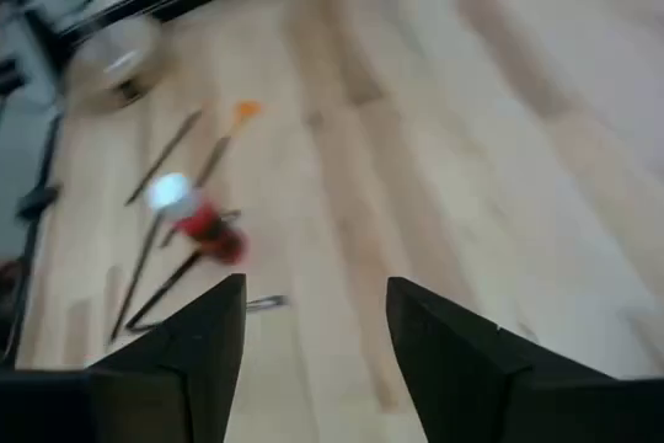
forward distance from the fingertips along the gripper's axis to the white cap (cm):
16.2
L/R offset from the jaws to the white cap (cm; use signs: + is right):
-8.4
